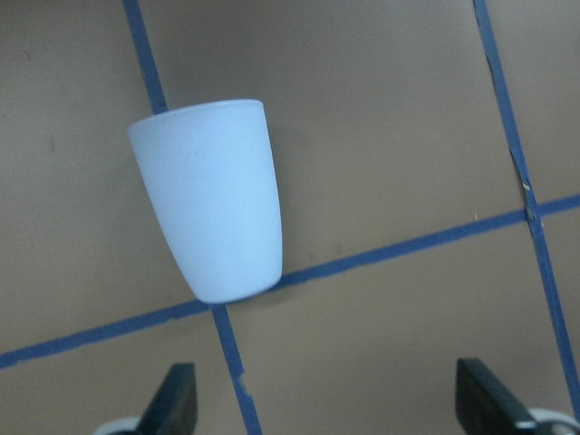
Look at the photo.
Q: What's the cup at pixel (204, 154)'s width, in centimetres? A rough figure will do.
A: My estimate is 8 centimetres.
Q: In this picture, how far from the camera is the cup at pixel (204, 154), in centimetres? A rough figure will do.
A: About 24 centimetres.
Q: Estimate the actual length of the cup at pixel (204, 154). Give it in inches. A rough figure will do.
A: Roughly 5 inches.
